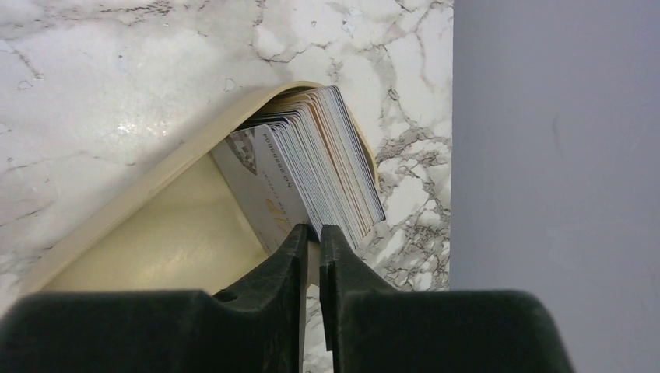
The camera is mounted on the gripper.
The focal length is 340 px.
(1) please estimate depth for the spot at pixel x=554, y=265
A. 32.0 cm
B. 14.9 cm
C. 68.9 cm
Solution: A
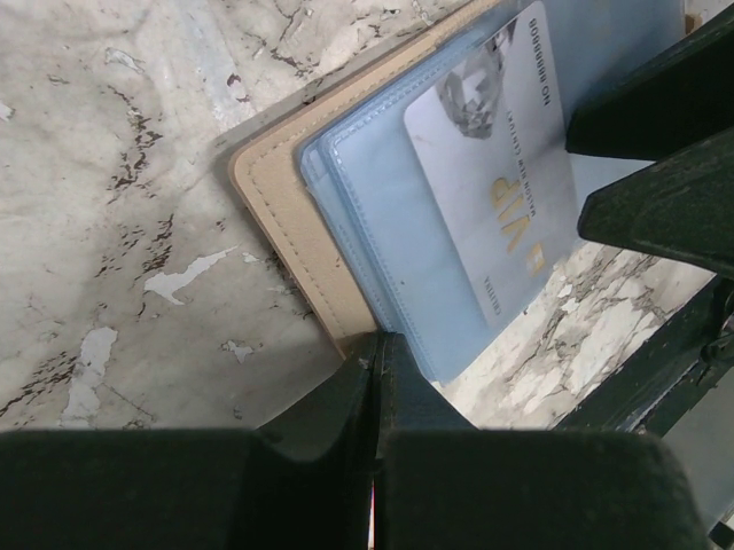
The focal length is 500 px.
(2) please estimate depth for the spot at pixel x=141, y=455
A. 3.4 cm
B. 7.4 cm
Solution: A
